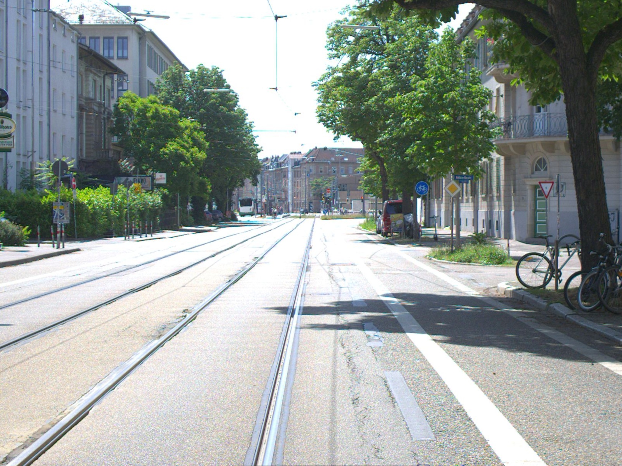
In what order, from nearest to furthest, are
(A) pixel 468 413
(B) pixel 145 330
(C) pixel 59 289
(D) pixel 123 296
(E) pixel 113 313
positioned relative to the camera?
(A) pixel 468 413, (B) pixel 145 330, (E) pixel 113 313, (D) pixel 123 296, (C) pixel 59 289

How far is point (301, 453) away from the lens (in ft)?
26.4

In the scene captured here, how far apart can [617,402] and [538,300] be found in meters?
11.2

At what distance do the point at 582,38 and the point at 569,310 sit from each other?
455 centimetres

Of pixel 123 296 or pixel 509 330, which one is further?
pixel 123 296

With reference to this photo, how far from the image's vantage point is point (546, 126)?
190ft

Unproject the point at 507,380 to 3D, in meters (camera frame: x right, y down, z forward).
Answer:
(1.68, 1.25, 11.38)

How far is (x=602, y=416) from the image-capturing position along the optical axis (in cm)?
969

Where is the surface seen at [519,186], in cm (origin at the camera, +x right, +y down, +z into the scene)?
(961, -213, 6131)

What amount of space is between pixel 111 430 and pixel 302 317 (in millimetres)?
9395

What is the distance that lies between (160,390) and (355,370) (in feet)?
6.72

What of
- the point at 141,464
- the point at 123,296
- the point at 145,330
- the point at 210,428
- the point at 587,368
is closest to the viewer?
the point at 141,464

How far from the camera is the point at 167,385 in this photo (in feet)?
35.9

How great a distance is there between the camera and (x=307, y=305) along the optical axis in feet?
63.9

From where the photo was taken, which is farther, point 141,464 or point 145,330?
point 145,330

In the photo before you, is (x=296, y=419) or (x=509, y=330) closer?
(x=296, y=419)

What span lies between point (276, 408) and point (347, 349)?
12.4ft

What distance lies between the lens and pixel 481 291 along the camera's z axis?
2371 cm

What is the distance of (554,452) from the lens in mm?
8151

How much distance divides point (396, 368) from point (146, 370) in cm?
224

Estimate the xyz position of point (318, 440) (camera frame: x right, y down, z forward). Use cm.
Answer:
(5, 132, 852)

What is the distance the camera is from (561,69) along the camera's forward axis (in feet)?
82.2

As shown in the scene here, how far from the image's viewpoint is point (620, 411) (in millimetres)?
9889
